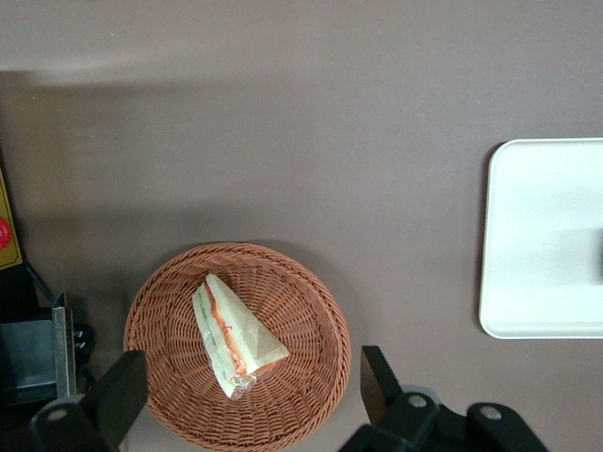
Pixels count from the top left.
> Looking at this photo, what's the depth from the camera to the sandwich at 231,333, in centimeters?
41.7 cm
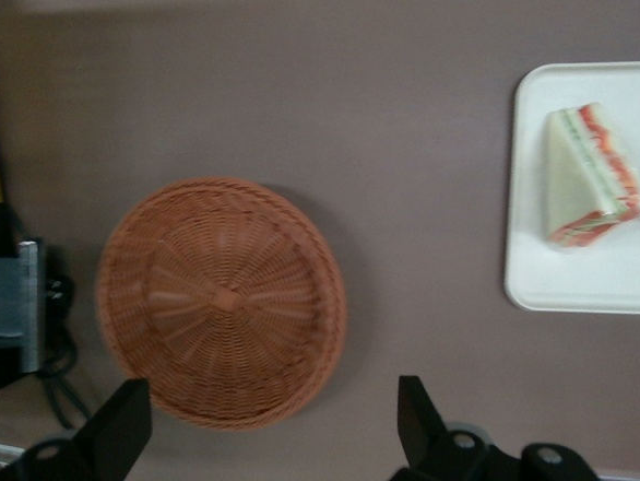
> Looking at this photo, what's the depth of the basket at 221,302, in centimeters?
52.3 cm
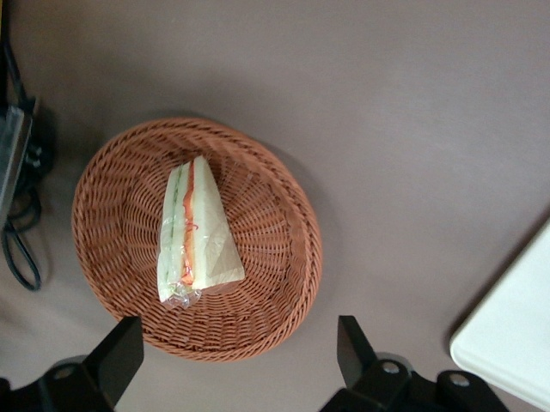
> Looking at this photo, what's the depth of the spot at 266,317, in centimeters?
41.0 cm
